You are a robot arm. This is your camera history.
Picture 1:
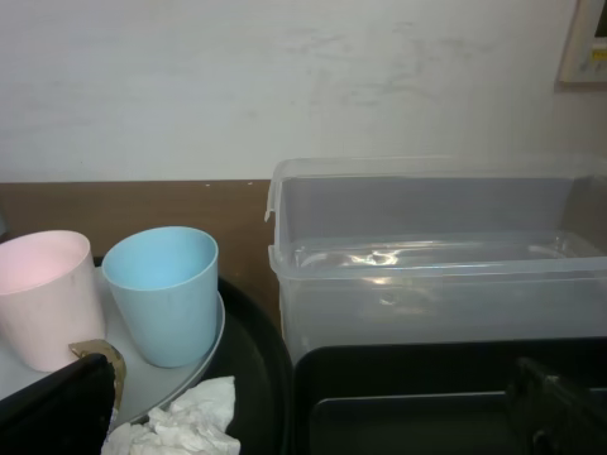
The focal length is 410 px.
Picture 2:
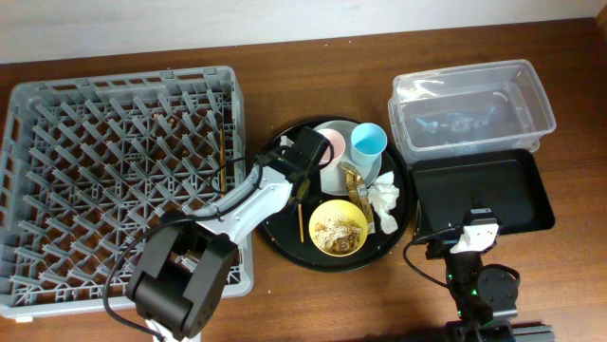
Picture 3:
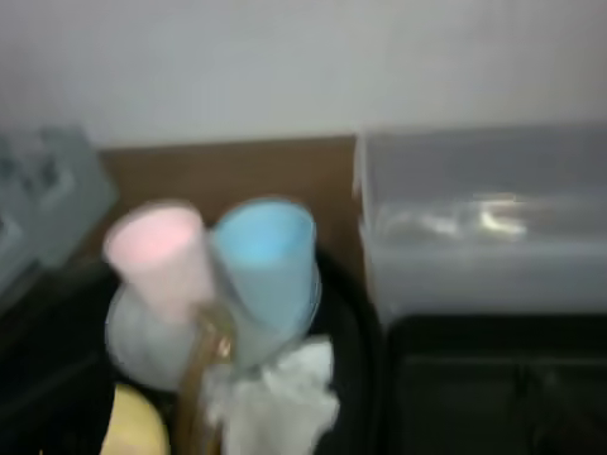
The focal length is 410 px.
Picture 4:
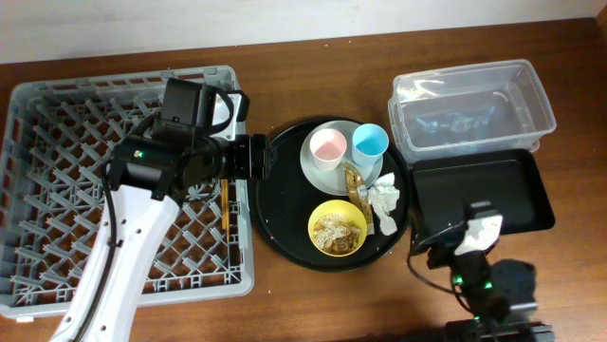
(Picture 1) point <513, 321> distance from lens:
10.8 in
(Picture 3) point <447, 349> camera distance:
12.1 in
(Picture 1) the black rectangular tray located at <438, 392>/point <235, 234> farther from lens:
point <235, 234>
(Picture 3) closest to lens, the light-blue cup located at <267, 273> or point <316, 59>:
the light-blue cup located at <267, 273>
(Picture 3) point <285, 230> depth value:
13.7 in
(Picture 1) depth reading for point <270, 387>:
11.6 in
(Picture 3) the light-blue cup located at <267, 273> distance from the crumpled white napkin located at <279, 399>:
3.3 in
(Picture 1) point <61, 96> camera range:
22.7 in
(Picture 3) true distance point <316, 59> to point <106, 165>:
14.7 in
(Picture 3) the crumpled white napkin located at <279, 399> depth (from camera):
10.4 in
